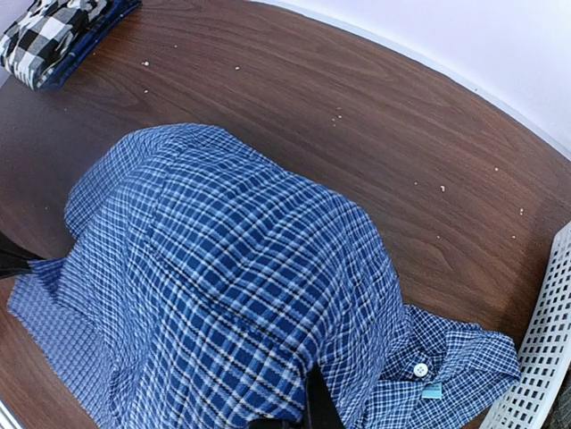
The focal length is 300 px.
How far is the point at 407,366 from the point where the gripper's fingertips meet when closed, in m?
0.185

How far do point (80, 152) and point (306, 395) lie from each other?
1.274 ft

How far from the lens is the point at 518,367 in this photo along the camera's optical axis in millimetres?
204

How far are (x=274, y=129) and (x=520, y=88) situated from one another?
1.122 ft

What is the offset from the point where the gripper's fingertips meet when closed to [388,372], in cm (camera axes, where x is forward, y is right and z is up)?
(13.3, 8.3, -8.1)

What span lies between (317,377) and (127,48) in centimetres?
48.7

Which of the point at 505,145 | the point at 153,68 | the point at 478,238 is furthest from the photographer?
the point at 153,68

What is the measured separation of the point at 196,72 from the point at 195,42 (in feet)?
0.206

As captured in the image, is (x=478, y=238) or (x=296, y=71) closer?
(x=478, y=238)

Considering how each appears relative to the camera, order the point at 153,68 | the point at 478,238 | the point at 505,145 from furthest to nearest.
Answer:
the point at 153,68, the point at 505,145, the point at 478,238

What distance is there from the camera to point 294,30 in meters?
0.362

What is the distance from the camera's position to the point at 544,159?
0.305 meters

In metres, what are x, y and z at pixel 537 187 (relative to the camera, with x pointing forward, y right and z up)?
(0.294, 0.314, 0.032)

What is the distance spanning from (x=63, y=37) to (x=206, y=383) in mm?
517

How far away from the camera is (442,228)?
0.283m

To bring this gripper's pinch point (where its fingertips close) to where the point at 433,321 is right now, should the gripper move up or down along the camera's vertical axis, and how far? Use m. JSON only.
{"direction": "down", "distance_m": 0.044}

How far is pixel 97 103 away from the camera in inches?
13.37

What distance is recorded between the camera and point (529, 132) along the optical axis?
1.038 ft

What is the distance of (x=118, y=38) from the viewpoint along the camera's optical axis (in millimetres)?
377

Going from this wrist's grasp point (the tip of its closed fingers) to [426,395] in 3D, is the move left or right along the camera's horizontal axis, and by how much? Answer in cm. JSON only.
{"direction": "right", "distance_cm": 12.1}

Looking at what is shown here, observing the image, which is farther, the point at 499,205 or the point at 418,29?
the point at 418,29

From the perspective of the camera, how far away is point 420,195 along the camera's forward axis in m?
0.294

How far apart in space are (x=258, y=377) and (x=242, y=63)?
1.178 feet

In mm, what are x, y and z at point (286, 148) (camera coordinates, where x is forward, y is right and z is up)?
(311, -3, 66)

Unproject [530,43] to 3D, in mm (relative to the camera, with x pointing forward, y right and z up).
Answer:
(243, 290, 204)

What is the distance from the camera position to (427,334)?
0.778 ft

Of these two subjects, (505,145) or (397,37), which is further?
(397,37)
